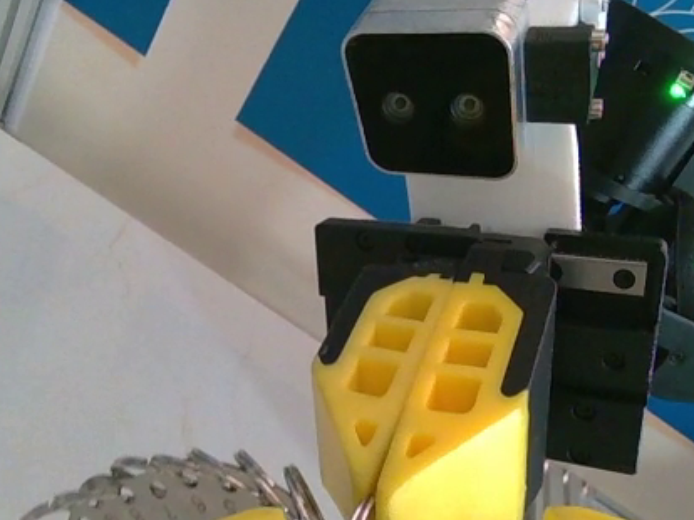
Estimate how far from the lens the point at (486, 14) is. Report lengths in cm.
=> 14.8 centimeters.
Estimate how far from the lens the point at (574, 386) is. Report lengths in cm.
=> 18.4 centimeters.
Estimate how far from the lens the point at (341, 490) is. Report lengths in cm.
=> 13.9 centimeters.
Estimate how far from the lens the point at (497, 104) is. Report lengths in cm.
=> 15.5 centimeters.
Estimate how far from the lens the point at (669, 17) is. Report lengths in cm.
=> 57.1 centimeters.
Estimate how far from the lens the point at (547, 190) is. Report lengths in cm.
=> 17.8 centimeters.
